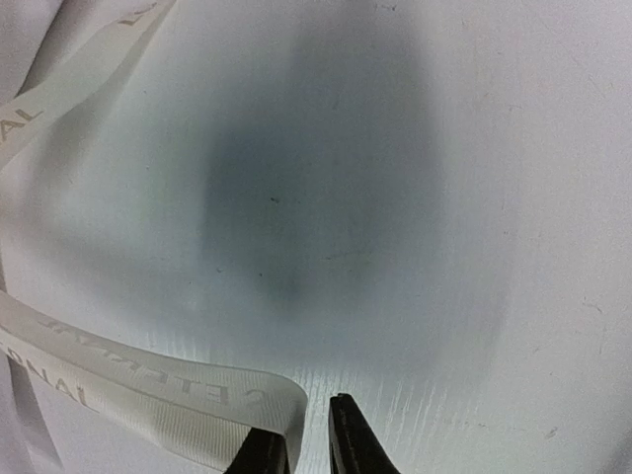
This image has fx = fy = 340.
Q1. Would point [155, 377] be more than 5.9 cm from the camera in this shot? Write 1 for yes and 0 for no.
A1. 1

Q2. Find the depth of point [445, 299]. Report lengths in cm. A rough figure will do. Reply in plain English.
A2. From the viewpoint of this photo, point [445, 299] is 11 cm away.

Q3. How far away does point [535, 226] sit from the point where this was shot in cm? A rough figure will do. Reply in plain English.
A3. Relative to the camera, point [535, 226] sits at a depth of 10 cm.

